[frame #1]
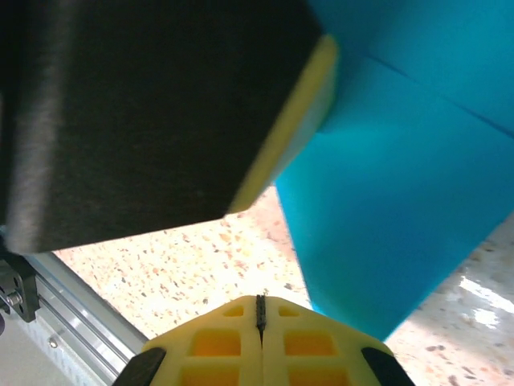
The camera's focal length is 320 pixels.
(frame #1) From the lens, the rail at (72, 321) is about 24.8cm away.
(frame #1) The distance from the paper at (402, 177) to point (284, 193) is 3.6cm.
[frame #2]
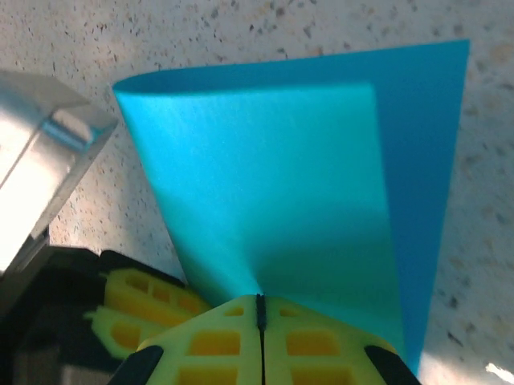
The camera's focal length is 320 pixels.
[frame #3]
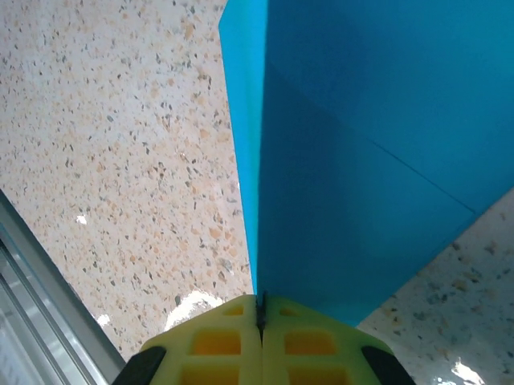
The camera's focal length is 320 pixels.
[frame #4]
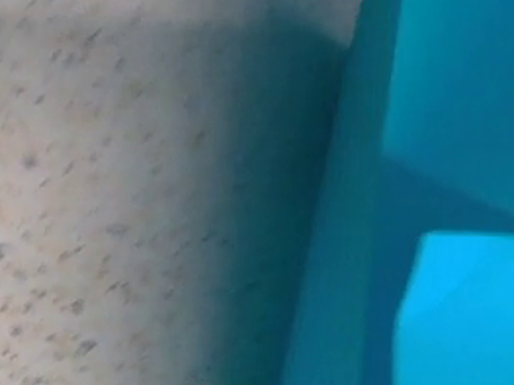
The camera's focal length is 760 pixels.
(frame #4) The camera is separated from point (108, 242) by 22.2cm.
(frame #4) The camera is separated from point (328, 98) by 30.7cm.
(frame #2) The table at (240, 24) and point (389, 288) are 9.7cm apart.
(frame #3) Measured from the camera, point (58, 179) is 18.0cm away.
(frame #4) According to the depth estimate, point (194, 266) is 24.6cm from the camera.
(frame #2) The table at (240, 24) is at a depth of 10.9cm.
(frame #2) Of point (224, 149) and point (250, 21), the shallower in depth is point (224, 149).
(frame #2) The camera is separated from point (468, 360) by 8.3cm.
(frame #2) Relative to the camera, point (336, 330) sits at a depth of 6.9cm.
